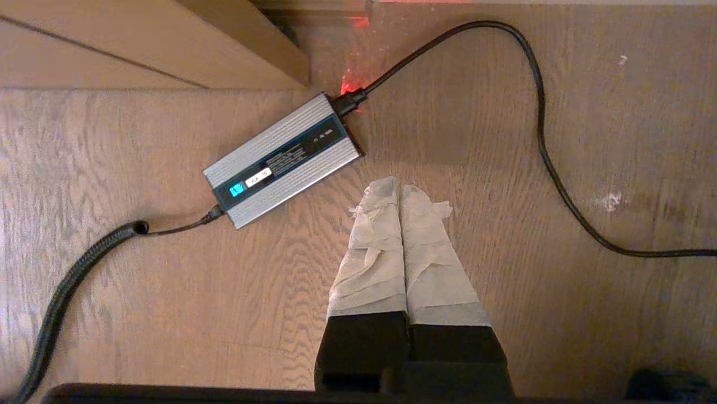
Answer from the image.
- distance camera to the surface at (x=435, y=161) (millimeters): 545
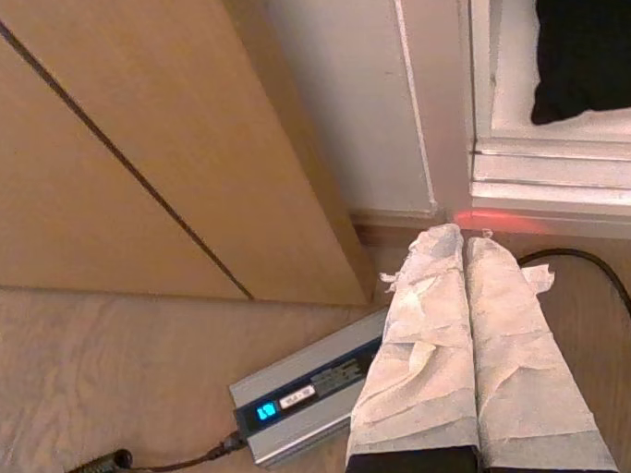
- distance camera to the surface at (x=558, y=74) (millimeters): 708
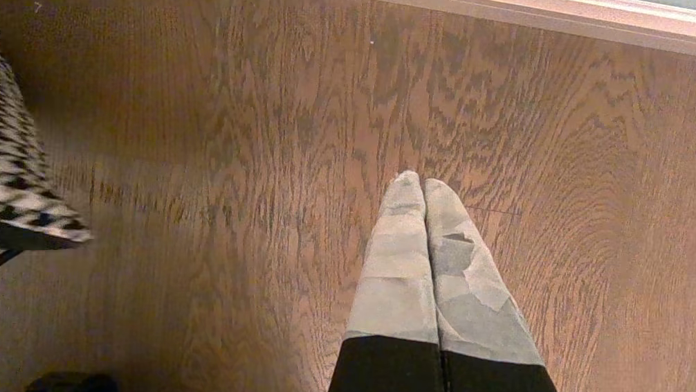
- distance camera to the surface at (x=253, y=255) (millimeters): 560
